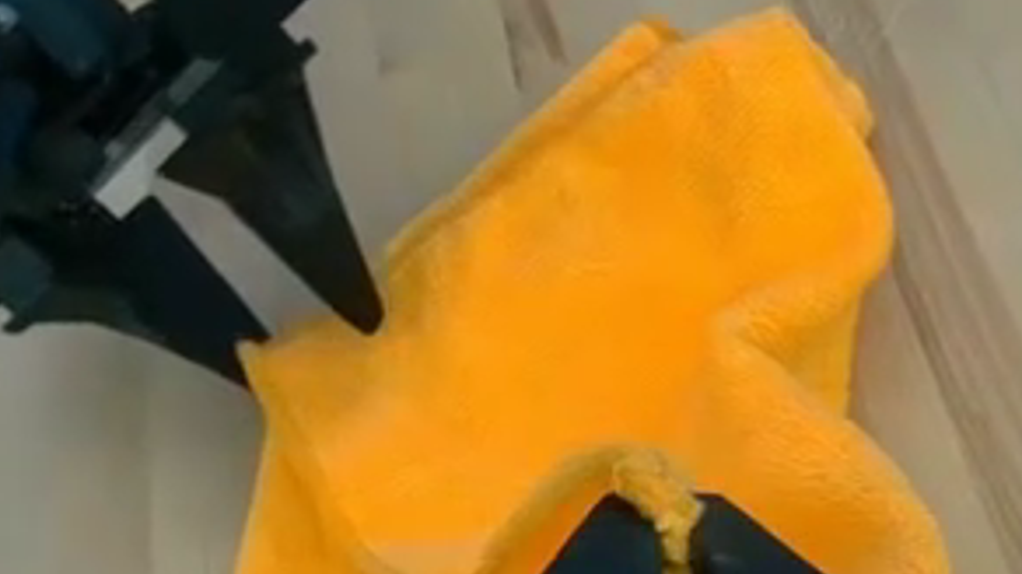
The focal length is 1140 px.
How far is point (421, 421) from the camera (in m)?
0.315
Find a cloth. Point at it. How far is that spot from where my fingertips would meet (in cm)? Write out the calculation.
Where the fingertips would meet: pixel (671, 559), depth ~ 11.0 cm
Cloth: pixel (638, 267), depth ~ 32.0 cm
Ahead = object depth - fingertip depth = 32.0 - 11.0 = 21.0 cm
Right of the fingertips ~ 1.0 cm
Down from the fingertips ~ -4.5 cm
Straight-line distance = sqrt(ahead**2 + right**2 + down**2) = sqrt(21.0**2 + 1.0**2 + (-4.5)**2) = 21.5 cm
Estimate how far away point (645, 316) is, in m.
0.314
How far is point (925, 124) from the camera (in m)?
0.342
